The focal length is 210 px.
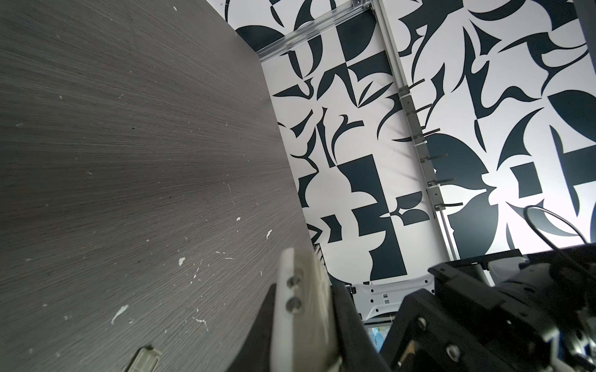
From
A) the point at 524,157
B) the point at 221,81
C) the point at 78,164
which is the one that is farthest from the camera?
the point at 524,157

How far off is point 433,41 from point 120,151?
0.863 metres

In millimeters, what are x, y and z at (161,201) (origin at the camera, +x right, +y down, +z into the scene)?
(-181, 29, 262)

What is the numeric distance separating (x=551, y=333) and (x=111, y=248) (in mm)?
323

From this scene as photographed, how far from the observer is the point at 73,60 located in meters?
0.212

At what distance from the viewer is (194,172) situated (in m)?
0.324

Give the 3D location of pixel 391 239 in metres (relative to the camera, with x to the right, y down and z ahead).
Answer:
(0.311, 0.208, 0.750)

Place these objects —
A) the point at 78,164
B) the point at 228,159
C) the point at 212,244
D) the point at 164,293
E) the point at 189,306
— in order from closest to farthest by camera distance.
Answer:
the point at 78,164 → the point at 164,293 → the point at 189,306 → the point at 212,244 → the point at 228,159

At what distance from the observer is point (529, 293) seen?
147mm

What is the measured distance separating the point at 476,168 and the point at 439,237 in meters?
0.241

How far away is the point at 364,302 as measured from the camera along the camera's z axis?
44.1cm

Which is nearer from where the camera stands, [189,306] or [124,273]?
[124,273]

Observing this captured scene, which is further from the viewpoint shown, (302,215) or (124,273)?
(302,215)

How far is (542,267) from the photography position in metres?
0.172

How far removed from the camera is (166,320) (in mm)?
230

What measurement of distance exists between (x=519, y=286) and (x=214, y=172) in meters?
0.395

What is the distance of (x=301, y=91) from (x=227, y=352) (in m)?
0.746

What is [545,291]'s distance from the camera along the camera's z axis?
0.482 feet

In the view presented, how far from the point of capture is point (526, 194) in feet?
2.103

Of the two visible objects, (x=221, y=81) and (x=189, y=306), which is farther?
(x=221, y=81)

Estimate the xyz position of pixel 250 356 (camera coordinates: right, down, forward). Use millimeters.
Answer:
(-15, 45, 56)

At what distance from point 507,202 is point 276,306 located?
0.871 metres

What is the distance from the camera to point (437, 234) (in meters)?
0.712
